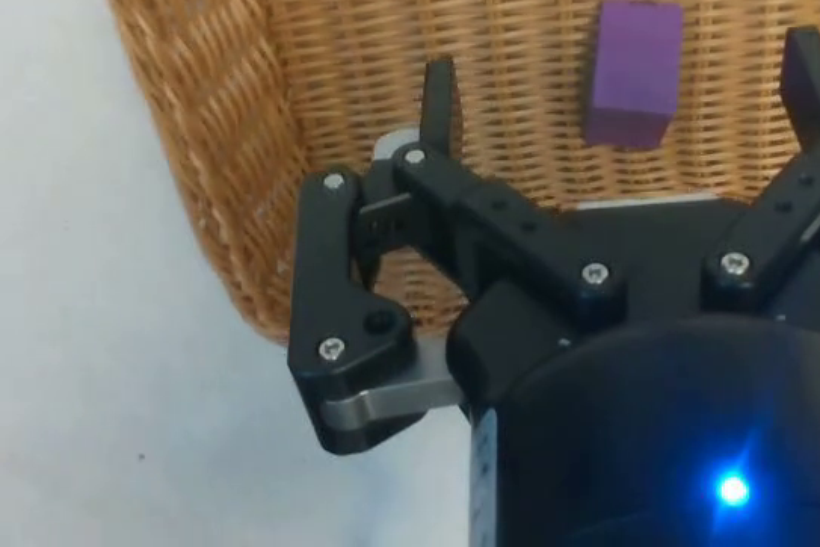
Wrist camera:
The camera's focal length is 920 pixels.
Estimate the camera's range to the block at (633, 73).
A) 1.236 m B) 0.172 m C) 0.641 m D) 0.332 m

D) 0.332 m

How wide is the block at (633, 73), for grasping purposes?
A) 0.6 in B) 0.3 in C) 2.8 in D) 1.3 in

D) 1.3 in

